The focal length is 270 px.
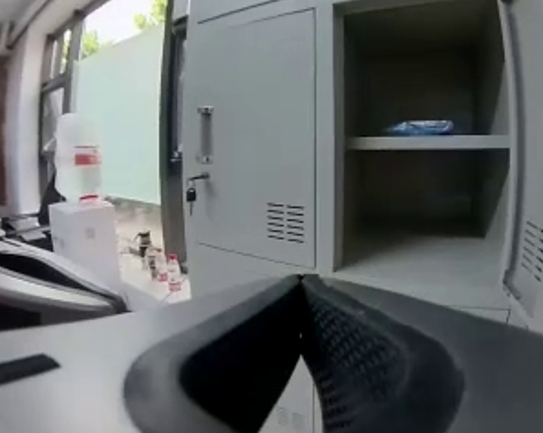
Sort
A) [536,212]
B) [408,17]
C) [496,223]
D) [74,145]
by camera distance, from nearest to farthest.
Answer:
1. [536,212]
2. [408,17]
3. [496,223]
4. [74,145]

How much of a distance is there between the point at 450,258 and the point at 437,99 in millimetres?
431

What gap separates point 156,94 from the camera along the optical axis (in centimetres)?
162.5

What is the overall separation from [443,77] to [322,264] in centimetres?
57.6

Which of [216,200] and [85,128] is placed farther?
[85,128]

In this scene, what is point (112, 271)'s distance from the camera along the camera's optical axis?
1.525m

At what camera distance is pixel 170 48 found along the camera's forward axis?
1.416 m

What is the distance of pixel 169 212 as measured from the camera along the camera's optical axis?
168.1cm

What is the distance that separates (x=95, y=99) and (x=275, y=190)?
2.383m

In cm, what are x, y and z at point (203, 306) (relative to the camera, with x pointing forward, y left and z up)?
(9.2, 2.2, -2.9)

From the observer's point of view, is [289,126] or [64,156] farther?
[64,156]

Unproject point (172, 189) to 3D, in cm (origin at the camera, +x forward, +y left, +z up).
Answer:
(164.3, 59.2, 14.7)

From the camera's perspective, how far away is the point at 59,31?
7.776ft

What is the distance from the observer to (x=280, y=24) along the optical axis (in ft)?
1.230

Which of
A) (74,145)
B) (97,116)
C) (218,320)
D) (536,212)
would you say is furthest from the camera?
(97,116)

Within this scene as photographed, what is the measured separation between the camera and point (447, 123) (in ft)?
1.206

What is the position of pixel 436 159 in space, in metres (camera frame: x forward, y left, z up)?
(0.629, -0.425, 0.130)

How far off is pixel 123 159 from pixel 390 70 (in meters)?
1.953

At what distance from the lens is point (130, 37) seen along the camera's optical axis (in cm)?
168.6

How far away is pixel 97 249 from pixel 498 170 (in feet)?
5.601

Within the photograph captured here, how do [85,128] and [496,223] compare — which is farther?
[85,128]

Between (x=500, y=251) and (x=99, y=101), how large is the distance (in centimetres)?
264.8

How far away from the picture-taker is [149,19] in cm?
158.7
